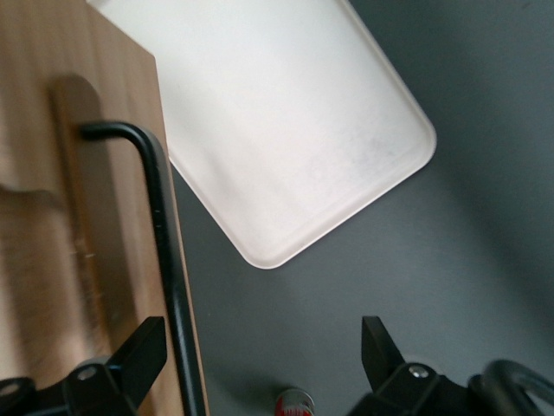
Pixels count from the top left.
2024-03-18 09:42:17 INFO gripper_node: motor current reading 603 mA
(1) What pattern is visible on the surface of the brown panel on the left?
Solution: A wood grain pattern.
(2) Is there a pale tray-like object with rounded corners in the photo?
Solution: Yes, there is.
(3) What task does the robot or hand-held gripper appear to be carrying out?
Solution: The gripper appears to be approaching a wooden panel fitted with a handle, possibly to open or move it.
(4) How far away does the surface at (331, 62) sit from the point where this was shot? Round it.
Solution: 0.39 m
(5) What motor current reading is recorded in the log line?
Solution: The recorded motor current reading is 603 mA.
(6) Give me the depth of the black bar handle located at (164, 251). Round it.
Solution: 0.14 m
